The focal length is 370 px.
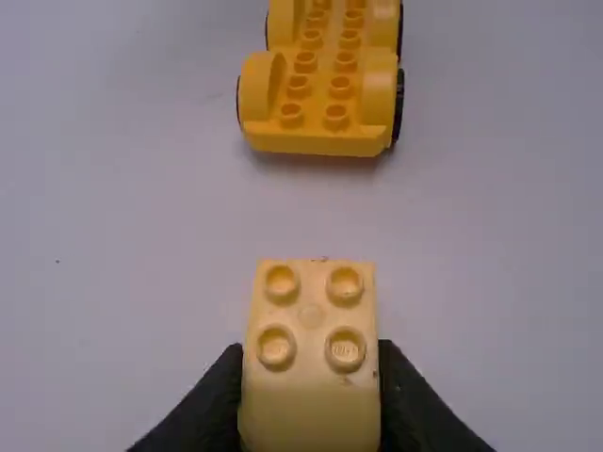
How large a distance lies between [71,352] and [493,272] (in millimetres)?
133

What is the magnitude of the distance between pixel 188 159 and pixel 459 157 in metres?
0.11

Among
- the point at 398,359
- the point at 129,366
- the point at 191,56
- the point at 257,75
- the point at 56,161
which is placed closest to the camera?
the point at 398,359

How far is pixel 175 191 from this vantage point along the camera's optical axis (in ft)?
0.47

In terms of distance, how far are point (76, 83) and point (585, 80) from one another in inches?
9.70

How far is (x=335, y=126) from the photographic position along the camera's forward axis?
12.6 centimetres

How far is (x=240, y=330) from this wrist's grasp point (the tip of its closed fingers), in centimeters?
2.7

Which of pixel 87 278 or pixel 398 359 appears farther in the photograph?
pixel 87 278

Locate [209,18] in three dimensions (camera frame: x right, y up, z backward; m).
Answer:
(-0.060, 0.126, -0.217)

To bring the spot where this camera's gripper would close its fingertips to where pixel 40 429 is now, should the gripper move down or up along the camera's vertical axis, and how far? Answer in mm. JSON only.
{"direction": "down", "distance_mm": 21}

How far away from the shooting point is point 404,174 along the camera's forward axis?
14.0 cm

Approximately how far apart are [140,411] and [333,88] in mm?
119

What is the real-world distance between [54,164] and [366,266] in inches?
5.75

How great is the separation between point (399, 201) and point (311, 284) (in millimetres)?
56

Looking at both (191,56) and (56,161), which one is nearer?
(56,161)

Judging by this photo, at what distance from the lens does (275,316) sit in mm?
90

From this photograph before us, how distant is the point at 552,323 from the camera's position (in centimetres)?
10.5

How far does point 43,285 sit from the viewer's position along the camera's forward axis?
0.13m

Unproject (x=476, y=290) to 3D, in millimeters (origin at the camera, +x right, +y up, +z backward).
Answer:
(51, -19, -112)

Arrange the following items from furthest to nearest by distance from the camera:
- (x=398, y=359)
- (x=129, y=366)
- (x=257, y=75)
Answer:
(x=257, y=75) > (x=129, y=366) > (x=398, y=359)

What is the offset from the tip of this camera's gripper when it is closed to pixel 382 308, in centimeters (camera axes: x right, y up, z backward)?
(2.2, 1.0, -1.7)

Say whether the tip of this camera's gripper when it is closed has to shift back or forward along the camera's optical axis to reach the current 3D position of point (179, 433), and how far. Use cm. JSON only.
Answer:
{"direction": "back", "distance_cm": 3.9}

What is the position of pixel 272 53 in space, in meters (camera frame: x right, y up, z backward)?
(-0.014, 0.065, -0.135)

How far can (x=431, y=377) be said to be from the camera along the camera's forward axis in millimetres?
100

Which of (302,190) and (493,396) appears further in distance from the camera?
(302,190)

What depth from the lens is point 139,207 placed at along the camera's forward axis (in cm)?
14.1

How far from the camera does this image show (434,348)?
10.4cm
